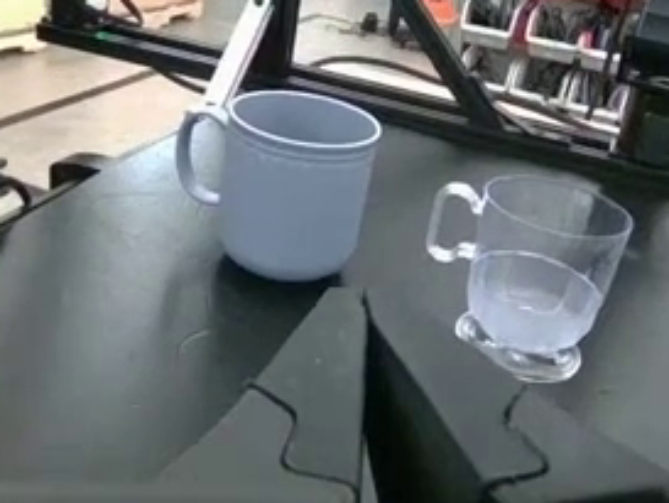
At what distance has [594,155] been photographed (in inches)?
27.57

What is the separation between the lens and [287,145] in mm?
408

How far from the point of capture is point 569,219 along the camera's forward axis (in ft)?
1.372

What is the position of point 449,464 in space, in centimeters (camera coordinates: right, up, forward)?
(0.9, -1.7, 6.7)

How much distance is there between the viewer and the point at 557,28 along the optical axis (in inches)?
84.36

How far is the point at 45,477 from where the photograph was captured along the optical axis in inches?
11.96

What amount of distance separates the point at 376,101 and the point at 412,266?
0.978ft

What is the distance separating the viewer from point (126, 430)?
336mm

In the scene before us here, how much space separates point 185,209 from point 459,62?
32.1 centimetres

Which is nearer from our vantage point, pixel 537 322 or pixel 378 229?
pixel 537 322

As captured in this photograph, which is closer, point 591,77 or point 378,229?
point 378,229

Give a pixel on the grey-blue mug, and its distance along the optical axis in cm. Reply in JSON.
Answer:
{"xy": [300, 185], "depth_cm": 41.8}

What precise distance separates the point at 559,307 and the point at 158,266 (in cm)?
21.9

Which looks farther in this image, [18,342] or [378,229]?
[378,229]

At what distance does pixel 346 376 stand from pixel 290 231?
35.5 centimetres

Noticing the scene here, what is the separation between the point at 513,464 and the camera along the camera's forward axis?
0.062m

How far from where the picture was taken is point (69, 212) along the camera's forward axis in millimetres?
497

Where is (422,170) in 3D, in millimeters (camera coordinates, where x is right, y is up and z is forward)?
(70, 67, 655)
